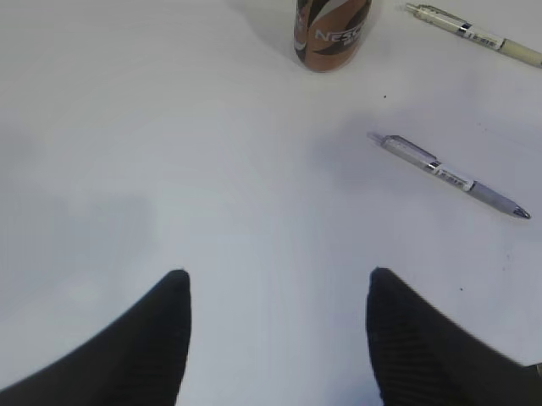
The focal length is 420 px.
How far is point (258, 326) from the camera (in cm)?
34.0
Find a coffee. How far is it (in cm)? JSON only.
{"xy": [332, 32], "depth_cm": 32.0}
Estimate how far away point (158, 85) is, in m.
0.382
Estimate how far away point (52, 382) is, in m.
0.066
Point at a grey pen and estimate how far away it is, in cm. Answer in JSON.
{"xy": [449, 177], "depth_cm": 36.1}
